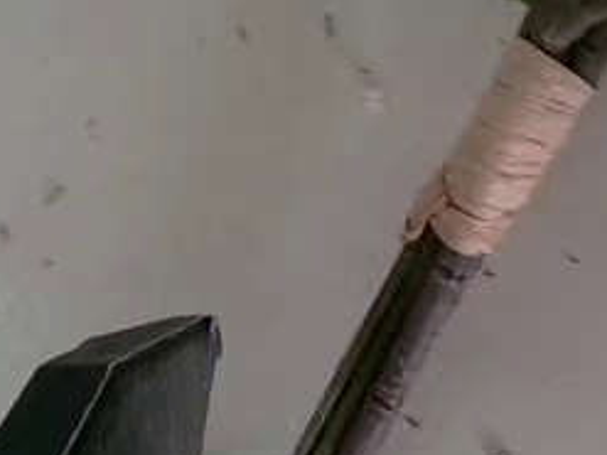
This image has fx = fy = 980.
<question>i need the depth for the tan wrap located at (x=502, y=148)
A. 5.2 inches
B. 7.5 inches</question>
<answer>A</answer>
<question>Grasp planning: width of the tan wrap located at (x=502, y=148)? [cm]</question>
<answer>1.3 centimetres.</answer>
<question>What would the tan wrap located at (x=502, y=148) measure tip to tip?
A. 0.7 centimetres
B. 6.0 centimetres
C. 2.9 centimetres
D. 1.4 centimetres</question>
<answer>C</answer>
